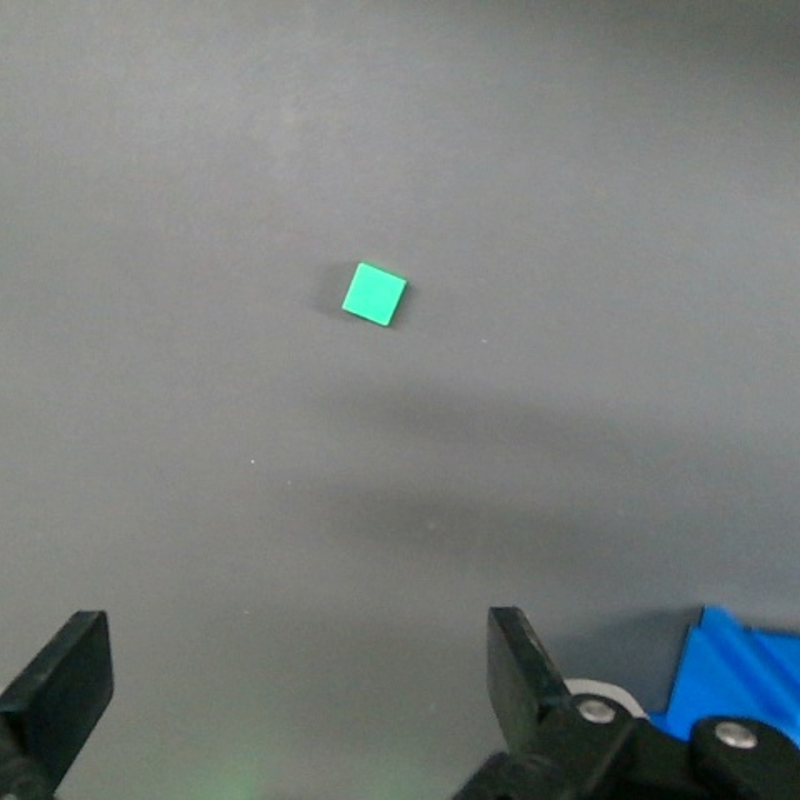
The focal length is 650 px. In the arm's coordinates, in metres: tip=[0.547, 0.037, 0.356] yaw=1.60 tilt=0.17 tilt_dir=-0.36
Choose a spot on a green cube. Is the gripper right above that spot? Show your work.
Green cube: at (375, 290)
Going straight down, the gripper lands at: (357, 376)
Offset right in the picture ~ 0.016 m
Offset up in the picture ~ 0.069 m
Picture right, in the arm's axes = (cos(yaw), sin(yaw)) = (cos(1.60), sin(1.60)) = (-0.029, 1.000)
Picture up, in the arm's axes = (-sin(yaw), cos(yaw)) = (-1.000, -0.029)
Move = offset right * picture right + offset up * picture up = 0.016 * (-0.029, 1.000) + 0.069 * (-1.000, -0.029) = (-0.069, 0.014) m
Goal = tip + move = (0.547, 0.037) + (-0.069, 0.014) = (0.478, 0.051) m
Length of the move = sqrt((-0.069)**2 + 0.014**2) = 0.070 m
Lined up (within 0.02 m)? 0.070 >= 0.02, so no
